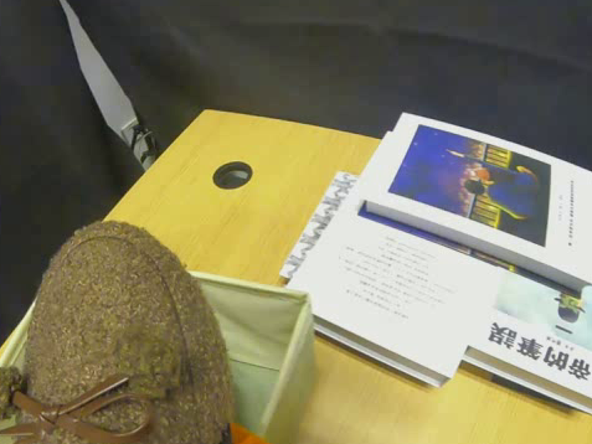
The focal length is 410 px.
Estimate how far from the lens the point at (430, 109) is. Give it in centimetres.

The camera sees the point at (430, 109) at a depth of 57.1 cm.

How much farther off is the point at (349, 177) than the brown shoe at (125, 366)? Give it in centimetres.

The offset in depth of the point at (349, 177) relative to the brown shoe at (125, 366) is 39.8 cm.

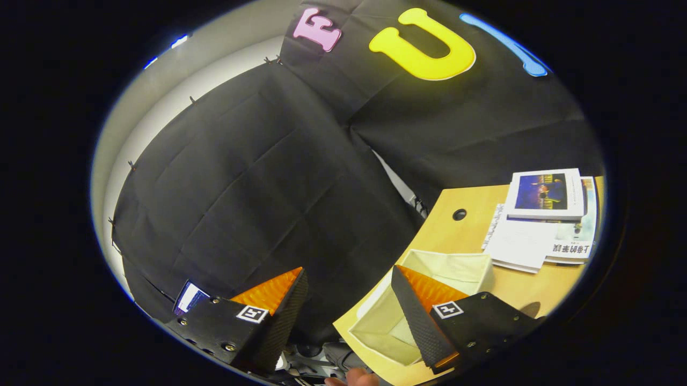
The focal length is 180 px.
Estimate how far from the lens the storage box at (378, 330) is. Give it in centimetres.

The camera sees the storage box at (378, 330) at a depth of 30.2 cm.

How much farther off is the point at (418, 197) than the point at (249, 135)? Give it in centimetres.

The offset in depth of the point at (418, 197) relative to the point at (249, 135) is 28.3 cm.

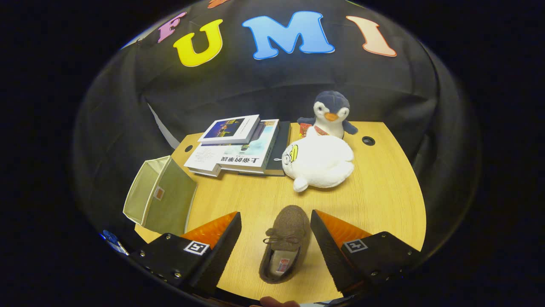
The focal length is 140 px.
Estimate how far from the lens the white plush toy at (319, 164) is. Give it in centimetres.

The camera sees the white plush toy at (319, 164) at a depth of 30.9 cm.

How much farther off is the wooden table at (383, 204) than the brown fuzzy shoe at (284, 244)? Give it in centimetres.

The offset in depth of the wooden table at (383, 204) relative to the brown fuzzy shoe at (284, 244) is 6.0 cm.

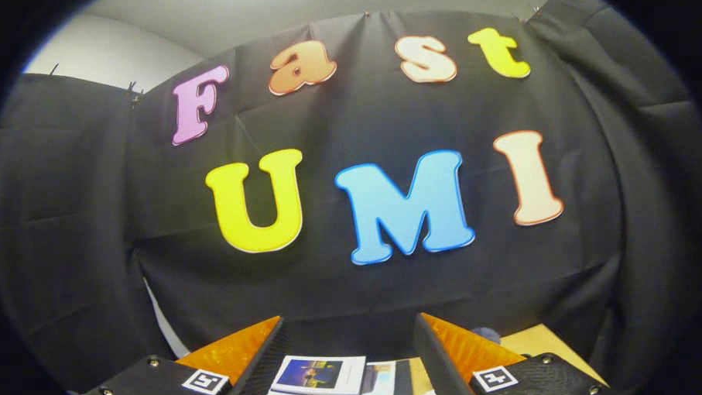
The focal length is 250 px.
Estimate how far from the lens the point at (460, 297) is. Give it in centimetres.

The camera sees the point at (460, 297) at a depth of 61.9 cm.

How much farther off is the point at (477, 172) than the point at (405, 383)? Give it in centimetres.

The offset in depth of the point at (477, 172) relative to the point at (405, 383) is 20.3 cm.

